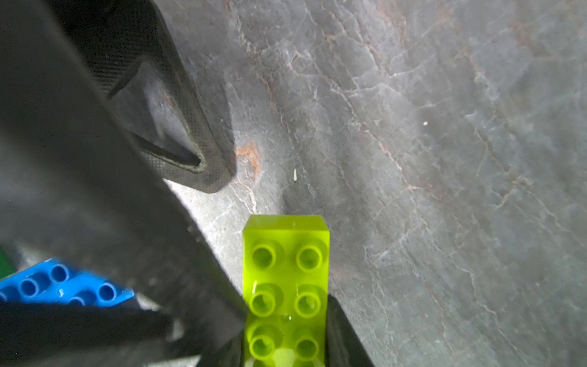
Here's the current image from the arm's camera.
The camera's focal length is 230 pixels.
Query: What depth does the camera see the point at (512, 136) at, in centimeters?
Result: 12cm
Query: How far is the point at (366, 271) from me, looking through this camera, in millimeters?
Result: 130mm
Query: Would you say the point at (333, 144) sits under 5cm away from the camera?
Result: No
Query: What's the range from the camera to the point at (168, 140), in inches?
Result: 5in
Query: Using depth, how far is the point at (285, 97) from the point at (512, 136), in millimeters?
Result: 120mm
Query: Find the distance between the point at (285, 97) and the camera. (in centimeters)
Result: 12cm
